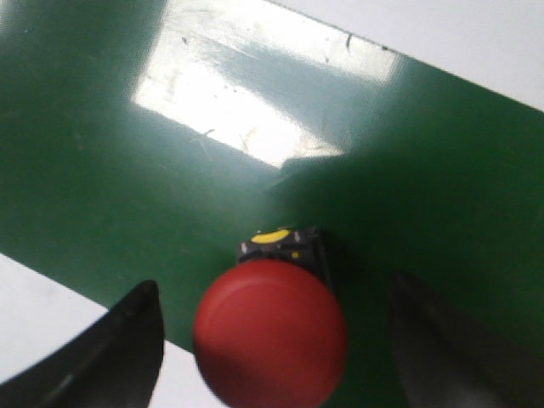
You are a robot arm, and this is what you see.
Question: Horizontal alignment with the green conveyor belt at 128,169 requires moving which way, left or right?
Answer: left

Question: In the robot's wrist image, does the tool tip move up or down to aim at the green conveyor belt at 128,169?
Answer: up

Question: Relative to my fingertips, how far to the side is the red button at 269,333, in inches? Positive means right.
Answer: -0.1

Question: Would moving the gripper 7 inches in its pointing direction leave it still before the green conveyor belt at 128,169?
Answer: No.

Question: From where this photo was taken, how far away is the red button at 269,333, in inches?
Answer: 4.2

